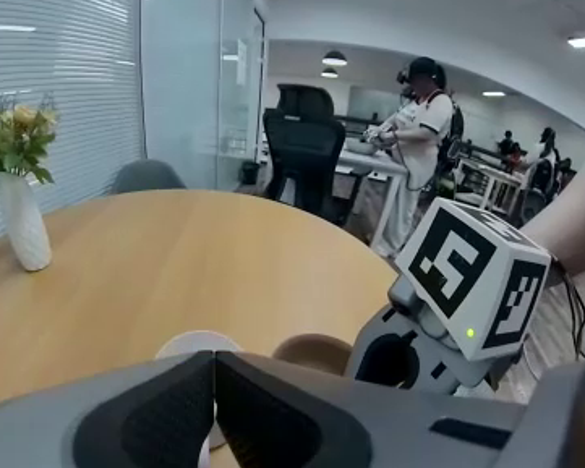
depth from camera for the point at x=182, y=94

around 1.35 metres

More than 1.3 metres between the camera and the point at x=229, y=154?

yep

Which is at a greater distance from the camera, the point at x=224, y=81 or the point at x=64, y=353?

the point at x=224, y=81

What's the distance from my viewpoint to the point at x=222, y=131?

around 2.24 metres

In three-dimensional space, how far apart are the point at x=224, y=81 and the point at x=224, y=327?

around 2.39 metres

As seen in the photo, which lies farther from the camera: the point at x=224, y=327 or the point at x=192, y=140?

the point at x=192, y=140

